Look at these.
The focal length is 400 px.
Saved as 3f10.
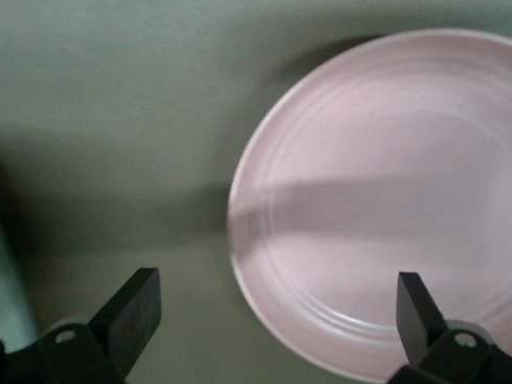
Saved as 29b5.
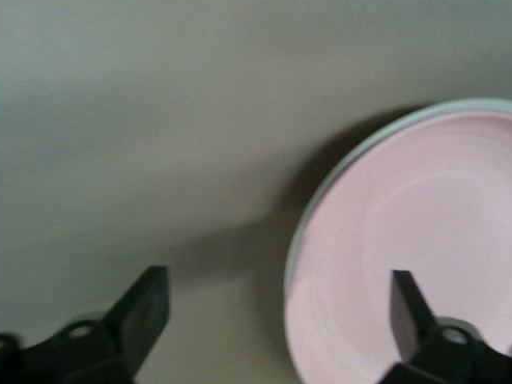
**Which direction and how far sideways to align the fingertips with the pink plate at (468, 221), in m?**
Right by 0.10 m.

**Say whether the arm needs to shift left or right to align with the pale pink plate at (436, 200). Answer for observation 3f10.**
Right.

